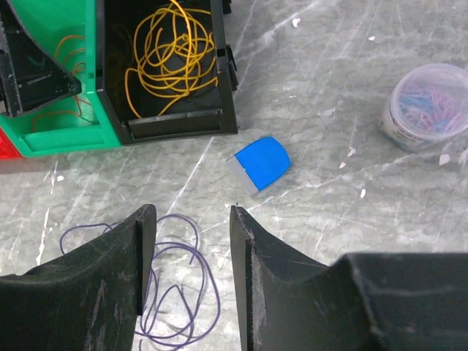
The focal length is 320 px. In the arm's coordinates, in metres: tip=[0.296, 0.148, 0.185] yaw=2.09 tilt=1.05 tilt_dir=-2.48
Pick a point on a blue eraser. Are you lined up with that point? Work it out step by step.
Blue eraser: pixel (259, 164)
Where the gripper would land if it went straight down: (241, 220)
Gap right in the picture ≈ 0.021 m
Gap up in the picture ≈ 0.051 m
Picture right, in the arm's axes = (cos(yaw), sin(yaw)) = (cos(2.09), sin(2.09)) = (-0.496, 0.868)
Picture up, in the arm's axes = (-sin(yaw), cos(yaw)) = (-0.868, -0.496)
Move = gap right × picture right + gap up × picture up = 0.021 × (-0.496, 0.868) + 0.051 × (-0.868, -0.496) = (-0.055, -0.007) m
Goal = tip + move = (0.296, 0.148) + (-0.055, -0.007) = (0.241, 0.141) m
Length of the move = √((-0.055)² + (-0.007)²) = 0.055 m
Lined up (within 0.02 m)? 0.055 ≥ 0.02, so no
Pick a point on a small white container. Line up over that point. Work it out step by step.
Small white container: pixel (432, 110)
Where the gripper would land if it went straight down: (241, 220)
Gap right in the picture ≈ 0.158 m
Gap up in the picture ≈ 0.083 m
Picture right, in the arm's axes = (cos(yaw), sin(yaw)) = (cos(2.09), sin(2.09)) = (-0.496, 0.868)
Picture up, in the arm's axes = (-sin(yaw), cos(yaw)) = (-0.868, -0.496)
Move = gap right × picture right + gap up × picture up = 0.158 × (-0.496, 0.868) + 0.083 × (-0.868, -0.496) = (-0.150, 0.096) m
Goal = tip + move = (0.296, 0.148) + (-0.150, 0.096) = (0.146, 0.244) m
Length of the move = √((-0.150)² + 0.096²) = 0.178 m
Lined up before the move (within 0.02 m)? 0.178 ≥ 0.02, so no
